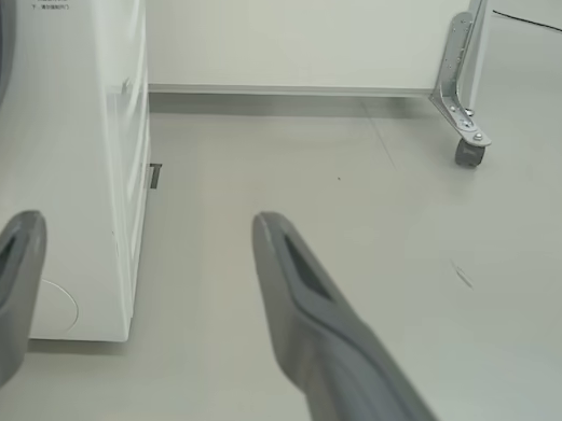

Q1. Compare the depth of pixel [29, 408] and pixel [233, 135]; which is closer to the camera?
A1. Pixel [29, 408]

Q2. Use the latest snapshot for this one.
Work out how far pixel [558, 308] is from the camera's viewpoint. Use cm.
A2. 79.7 centimetres

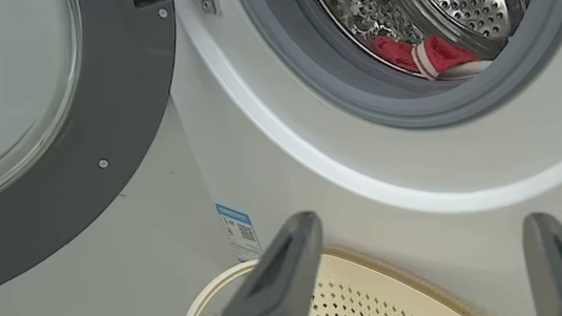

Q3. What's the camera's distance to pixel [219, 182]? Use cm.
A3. 67.7 centimetres

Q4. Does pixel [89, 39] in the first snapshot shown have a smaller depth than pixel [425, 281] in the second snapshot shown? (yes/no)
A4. Yes

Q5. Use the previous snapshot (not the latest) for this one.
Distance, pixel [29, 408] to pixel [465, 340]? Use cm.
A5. 53.3 centimetres

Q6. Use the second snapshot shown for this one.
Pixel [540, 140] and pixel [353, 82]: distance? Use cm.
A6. 18.8 centimetres

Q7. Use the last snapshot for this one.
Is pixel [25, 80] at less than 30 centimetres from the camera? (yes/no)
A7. No

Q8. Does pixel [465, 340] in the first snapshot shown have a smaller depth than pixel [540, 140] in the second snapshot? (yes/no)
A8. No

